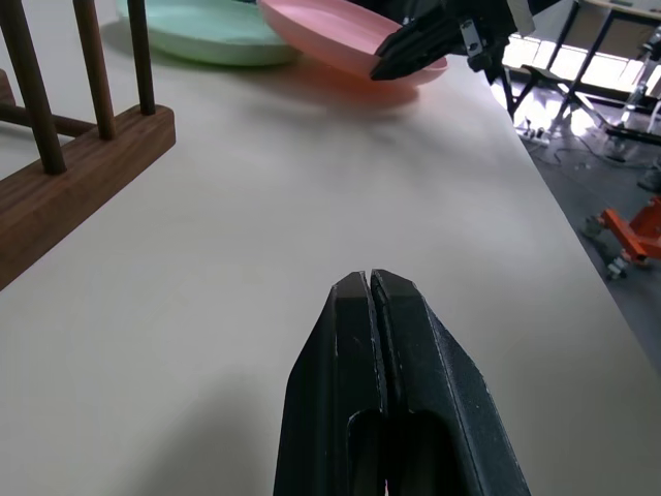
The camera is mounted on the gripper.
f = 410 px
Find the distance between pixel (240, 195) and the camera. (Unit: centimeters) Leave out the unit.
20.9
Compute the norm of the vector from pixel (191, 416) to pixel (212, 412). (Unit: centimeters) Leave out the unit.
0.6
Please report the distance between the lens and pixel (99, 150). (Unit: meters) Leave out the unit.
0.185
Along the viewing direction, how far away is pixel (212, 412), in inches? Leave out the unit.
4.6
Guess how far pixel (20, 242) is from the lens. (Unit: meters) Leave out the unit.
0.140
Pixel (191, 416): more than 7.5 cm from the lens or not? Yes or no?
Yes.
